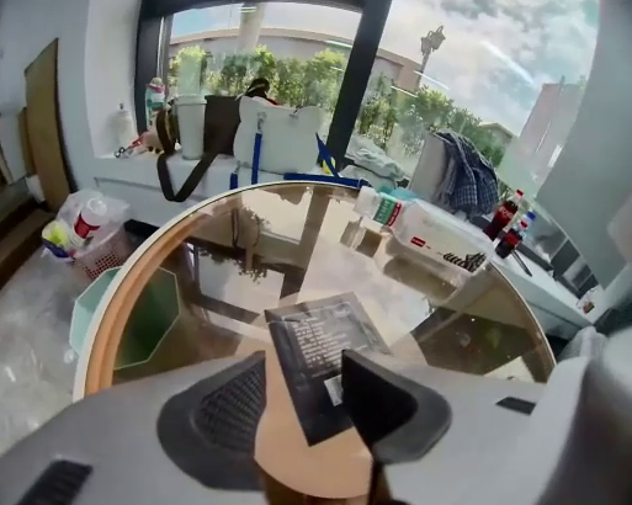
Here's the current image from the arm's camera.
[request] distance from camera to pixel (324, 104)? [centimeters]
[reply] Approximately 72.4 centimeters
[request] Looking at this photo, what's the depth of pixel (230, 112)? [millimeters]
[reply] Approximately 484 millimeters
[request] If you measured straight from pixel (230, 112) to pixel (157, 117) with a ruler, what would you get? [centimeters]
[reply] Approximately 23.8 centimeters
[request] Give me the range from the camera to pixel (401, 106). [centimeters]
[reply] Approximately 64.0 centimeters
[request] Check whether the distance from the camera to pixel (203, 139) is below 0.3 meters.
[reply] No
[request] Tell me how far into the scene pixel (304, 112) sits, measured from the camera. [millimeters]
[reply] Approximately 394 millimeters
